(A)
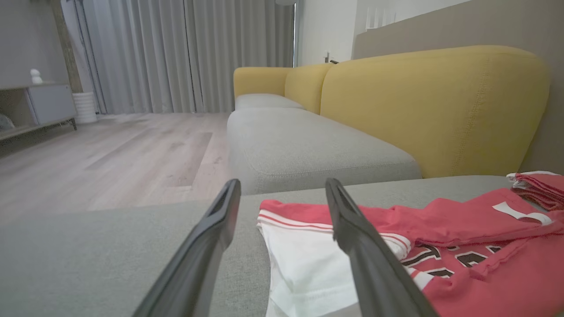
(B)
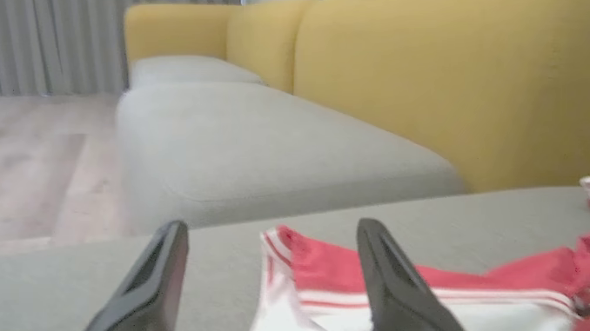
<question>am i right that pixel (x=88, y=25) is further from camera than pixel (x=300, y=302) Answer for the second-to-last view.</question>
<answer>Yes.</answer>
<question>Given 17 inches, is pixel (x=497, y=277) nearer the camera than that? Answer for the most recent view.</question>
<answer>Yes.</answer>
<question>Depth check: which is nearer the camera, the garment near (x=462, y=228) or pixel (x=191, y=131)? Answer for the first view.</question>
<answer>The garment near (x=462, y=228) is the nearer one.</answer>
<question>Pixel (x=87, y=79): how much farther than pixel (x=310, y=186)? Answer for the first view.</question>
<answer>The gap is 87.7 inches.</answer>
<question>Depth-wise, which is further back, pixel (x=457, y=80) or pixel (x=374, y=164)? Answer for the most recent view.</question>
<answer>It would be pixel (x=457, y=80).</answer>
